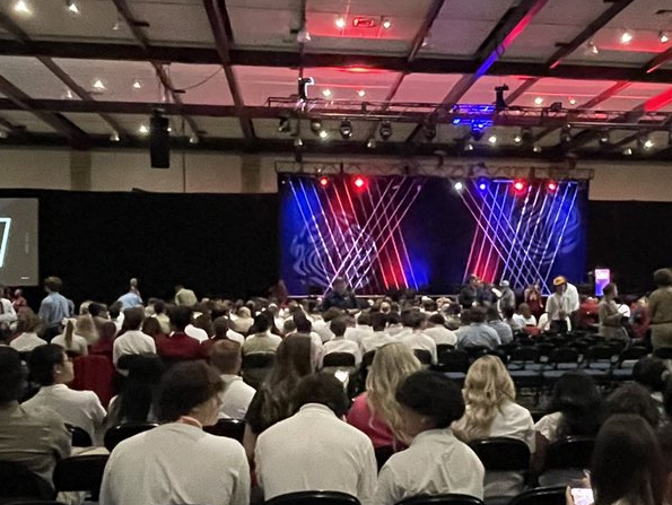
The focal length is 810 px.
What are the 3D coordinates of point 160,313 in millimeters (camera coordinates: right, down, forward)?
(-2148, 775, 10411)

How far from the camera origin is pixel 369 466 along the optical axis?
3300mm

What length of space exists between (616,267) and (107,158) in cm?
1279

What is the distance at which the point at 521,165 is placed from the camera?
65.0ft

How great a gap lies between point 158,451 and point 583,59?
10.6m

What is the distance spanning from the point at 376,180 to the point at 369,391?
15.2 m

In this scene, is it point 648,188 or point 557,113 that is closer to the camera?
point 557,113

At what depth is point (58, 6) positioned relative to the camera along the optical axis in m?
10.3

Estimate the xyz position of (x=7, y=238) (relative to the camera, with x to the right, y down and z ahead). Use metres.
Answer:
(-7.20, -0.26, 19.01)

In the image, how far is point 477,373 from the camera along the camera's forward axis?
176 inches

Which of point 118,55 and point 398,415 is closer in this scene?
point 398,415

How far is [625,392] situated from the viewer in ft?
11.9

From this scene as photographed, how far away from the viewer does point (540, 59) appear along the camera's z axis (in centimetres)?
1213

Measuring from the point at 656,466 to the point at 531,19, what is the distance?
8691 mm

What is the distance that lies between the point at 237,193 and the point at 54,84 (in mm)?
6165

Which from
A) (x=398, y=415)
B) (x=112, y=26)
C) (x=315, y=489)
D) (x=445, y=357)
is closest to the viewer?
(x=315, y=489)

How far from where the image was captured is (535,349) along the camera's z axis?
31.5 feet

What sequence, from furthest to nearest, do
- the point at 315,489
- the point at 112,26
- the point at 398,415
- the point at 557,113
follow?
the point at 557,113 > the point at 112,26 > the point at 398,415 > the point at 315,489

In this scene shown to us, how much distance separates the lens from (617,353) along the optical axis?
30.4 ft

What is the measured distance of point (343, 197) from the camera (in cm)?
1947

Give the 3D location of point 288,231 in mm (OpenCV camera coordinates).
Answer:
(-1060, -484, 19319)

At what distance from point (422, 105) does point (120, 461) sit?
1293 centimetres

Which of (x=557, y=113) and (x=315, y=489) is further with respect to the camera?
(x=557, y=113)
